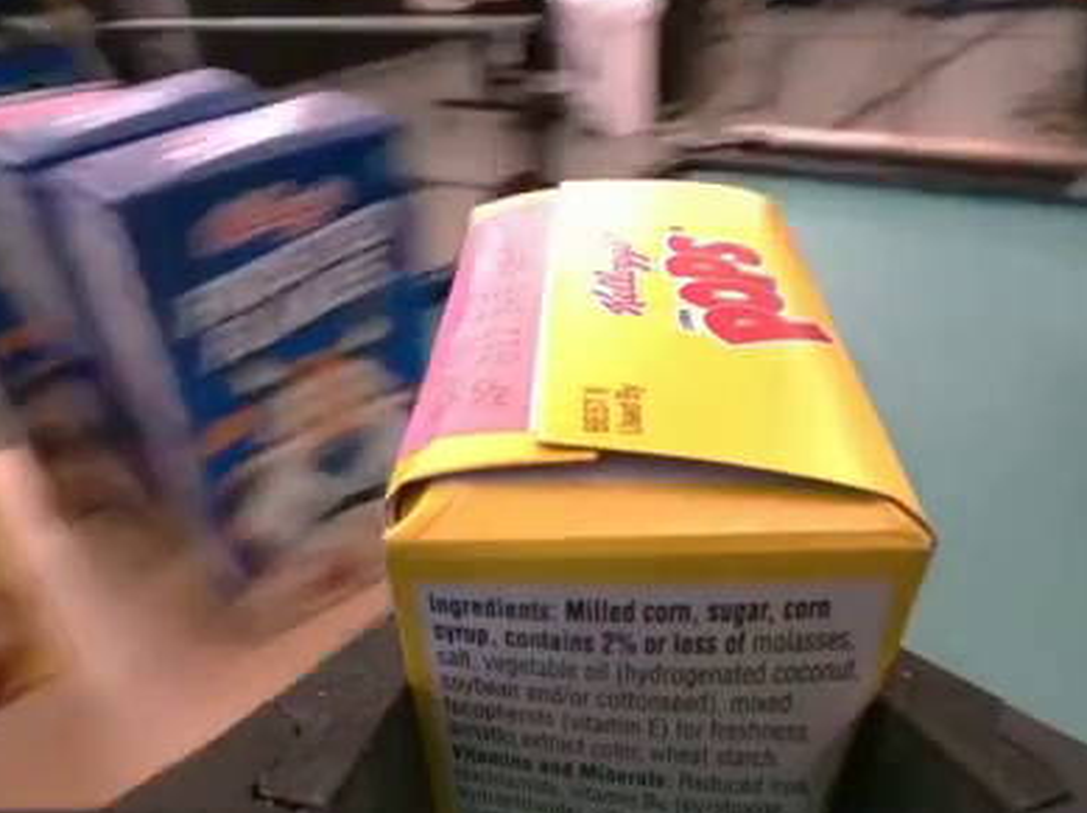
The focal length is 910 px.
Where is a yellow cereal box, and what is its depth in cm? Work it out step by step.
Location: (660, 540)
Opposite edges: (392, 572), (923, 572)
Size in the image = 923 - 392 = 531 px
True size: about 4.0 cm
Depth = focal length * true size / size in the image = 910 * 4.0 / 531 = 6.9 cm
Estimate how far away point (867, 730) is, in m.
0.08
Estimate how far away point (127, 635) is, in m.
0.25
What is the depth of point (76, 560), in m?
0.29
